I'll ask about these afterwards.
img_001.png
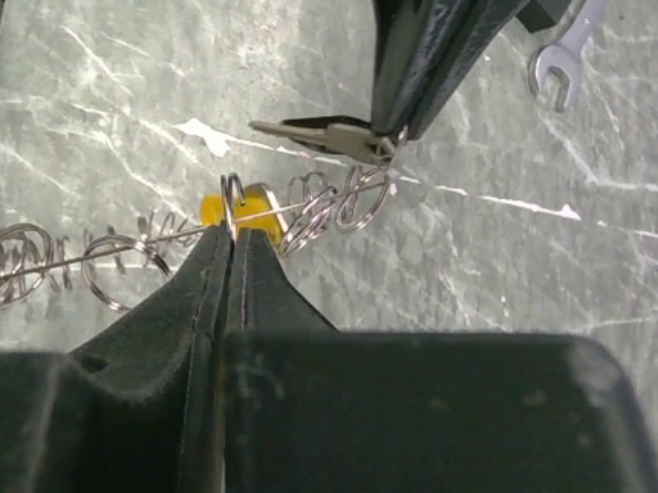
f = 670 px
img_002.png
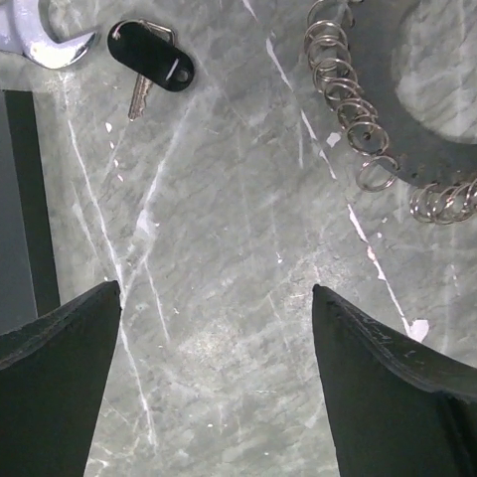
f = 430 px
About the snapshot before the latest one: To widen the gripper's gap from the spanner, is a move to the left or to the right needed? left
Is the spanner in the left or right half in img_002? left
